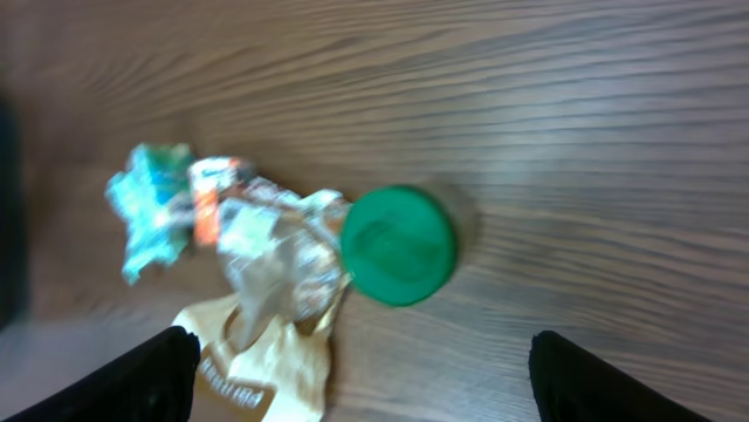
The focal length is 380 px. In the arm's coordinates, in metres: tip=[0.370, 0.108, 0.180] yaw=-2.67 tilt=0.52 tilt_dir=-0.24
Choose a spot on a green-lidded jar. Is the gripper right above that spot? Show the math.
Green-lidded jar: at (402, 242)
Where the gripper would land: (455, 259)
Error right in the image: about -0.028 m
Error up in the image: about 0.006 m
Image right, in the arm's axes = (cos(yaw), sin(yaw)) = (cos(-2.67), sin(-2.67)) = (-0.891, -0.454)
Image up, in the arm's axes = (-sin(yaw), cos(yaw)) = (0.454, -0.891)
Move = error right * image right + error up * image up = -0.028 * (-0.891, -0.454) + 0.006 * (0.454, -0.891) = (0.028, 0.007) m
Target = tip + move = (0.370, 0.108) + (0.028, 0.007) = (0.398, 0.115) m
Length of the move = sqrt(0.028^2 + 0.007^2) = 0.029 m
Lined up (within 0.02 m)? 0.029 >= 0.02, so no
